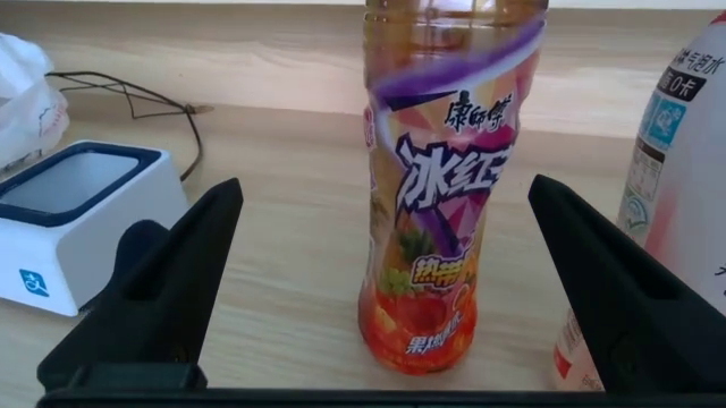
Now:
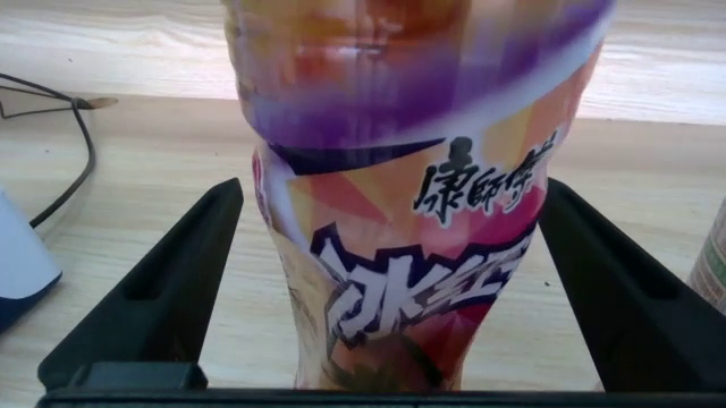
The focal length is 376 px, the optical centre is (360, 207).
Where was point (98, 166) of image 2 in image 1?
[205, 154]
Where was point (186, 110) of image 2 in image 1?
[268, 117]
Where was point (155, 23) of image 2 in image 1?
[250, 47]
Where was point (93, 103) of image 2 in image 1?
[196, 110]
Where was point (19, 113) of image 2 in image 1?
[144, 115]
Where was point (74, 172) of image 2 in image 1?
[189, 159]
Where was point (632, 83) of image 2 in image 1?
hidden
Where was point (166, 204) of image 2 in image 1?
[257, 183]
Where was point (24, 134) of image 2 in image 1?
[149, 130]
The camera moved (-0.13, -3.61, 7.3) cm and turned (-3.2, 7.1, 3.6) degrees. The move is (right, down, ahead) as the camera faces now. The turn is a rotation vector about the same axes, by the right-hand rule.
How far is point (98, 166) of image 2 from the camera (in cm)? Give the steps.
Same point in image 1: (205, 154)
Lens distortion: small
With the camera's turn undone = (205, 154) rotated by (3.2, -7.1, -3.6) degrees = (141, 140)
Shift in x = 141 − 98 = 43 px
Pixels from centre = 141 − 360 = -219 px
Depth = (focal length × move right − pixels from centre × move ahead) / shift = (376 × (-0.13) − (-219) × 7.3) / 43 = (-48.88 − (-1598.7)) / 43 = 1549.82 / 43 = 36.0 cm
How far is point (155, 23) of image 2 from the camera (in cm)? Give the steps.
Same point in image 1: (250, 47)
Lens distortion: small
With the camera's turn undone = (250, 47) rotated by (3.2, -7.1, -3.6) degrees = (182, 22)
Shift in x = 182 − 155 = 27 px
Pixels from centre = 182 − 360 = -178 px
Depth = (focal length × move right − pixels from centre × move ahead) / shift = (376 × (-0.13) − (-178) × 7.3) / 27 = (-48.88 − (-1299.4)) / 27 = 1250.52 / 27 = 46.3 cm
